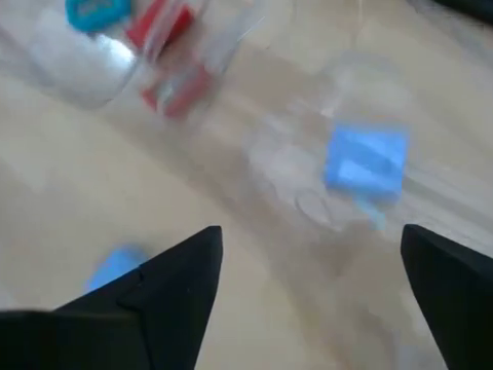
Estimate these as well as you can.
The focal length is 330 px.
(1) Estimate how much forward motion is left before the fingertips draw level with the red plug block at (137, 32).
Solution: 25.1 cm
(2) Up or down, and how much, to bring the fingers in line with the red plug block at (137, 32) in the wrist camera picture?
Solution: up by 7.9 cm
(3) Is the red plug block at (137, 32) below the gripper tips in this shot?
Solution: no
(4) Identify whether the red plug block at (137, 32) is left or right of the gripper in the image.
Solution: left
